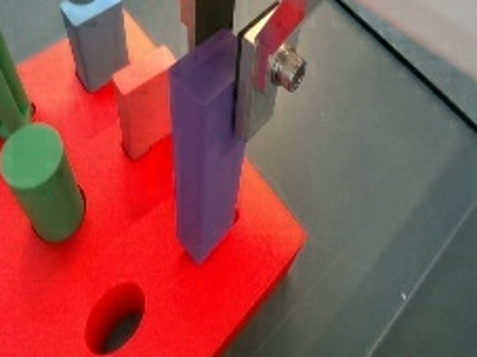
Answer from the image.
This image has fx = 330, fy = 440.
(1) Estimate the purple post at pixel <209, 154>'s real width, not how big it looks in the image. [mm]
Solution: 33 mm
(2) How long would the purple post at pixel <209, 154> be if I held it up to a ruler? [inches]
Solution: 4.0 in
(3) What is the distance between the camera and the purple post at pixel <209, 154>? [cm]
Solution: 14.6 cm
